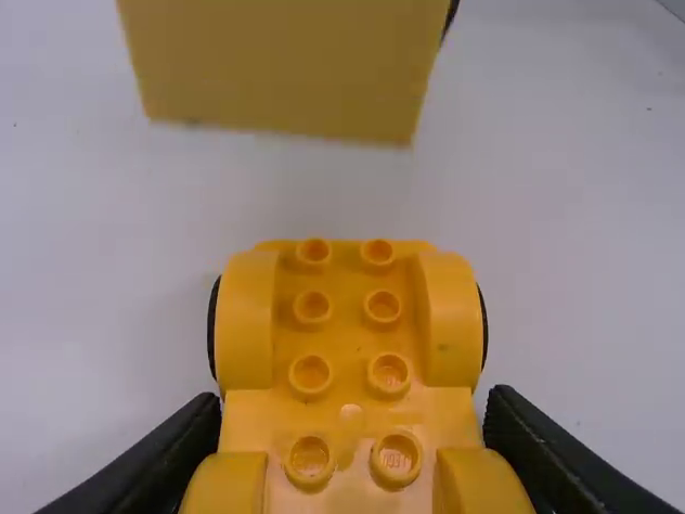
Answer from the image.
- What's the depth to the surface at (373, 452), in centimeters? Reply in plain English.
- From where the picture was taken, the surface at (373, 452) is about 7.5 cm away.
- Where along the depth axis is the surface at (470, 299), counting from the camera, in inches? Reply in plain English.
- From the viewpoint of this photo, the surface at (470, 299) is 3.5 in away.
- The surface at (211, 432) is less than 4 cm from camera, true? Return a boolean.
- False
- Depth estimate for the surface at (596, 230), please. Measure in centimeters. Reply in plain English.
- The estimated depth of the surface at (596, 230) from the camera is 15.1 cm.
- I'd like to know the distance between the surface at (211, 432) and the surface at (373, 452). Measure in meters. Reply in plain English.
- The 3D distance between the surface at (211, 432) and the surface at (373, 452) comes to 0.033 m.
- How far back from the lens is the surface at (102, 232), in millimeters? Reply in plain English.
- The surface at (102, 232) lies at roughly 140 mm from the camera.
